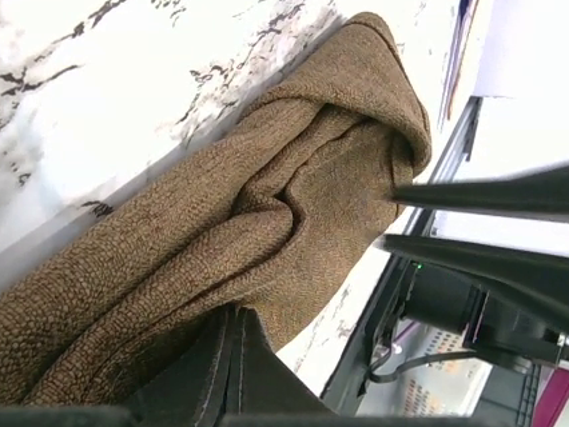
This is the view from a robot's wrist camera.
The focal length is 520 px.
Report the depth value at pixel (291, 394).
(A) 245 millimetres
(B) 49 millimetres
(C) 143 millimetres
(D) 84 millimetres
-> D
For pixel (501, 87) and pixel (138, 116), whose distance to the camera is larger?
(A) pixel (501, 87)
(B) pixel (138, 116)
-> A
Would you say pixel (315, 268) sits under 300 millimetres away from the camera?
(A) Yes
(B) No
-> A
